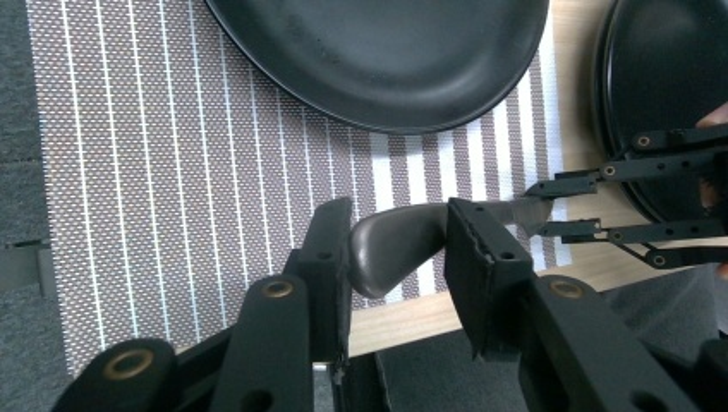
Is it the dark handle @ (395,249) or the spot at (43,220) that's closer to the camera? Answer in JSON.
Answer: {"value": "dark handle @ (395,249)"}
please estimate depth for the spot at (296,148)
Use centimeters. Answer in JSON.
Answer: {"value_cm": 20.0}
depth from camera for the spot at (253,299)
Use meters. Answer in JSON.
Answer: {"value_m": 0.066}
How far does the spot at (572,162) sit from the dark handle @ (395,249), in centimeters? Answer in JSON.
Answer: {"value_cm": 23.9}
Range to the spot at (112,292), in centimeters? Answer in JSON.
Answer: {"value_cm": 16.9}
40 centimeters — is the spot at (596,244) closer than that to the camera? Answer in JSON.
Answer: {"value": true}
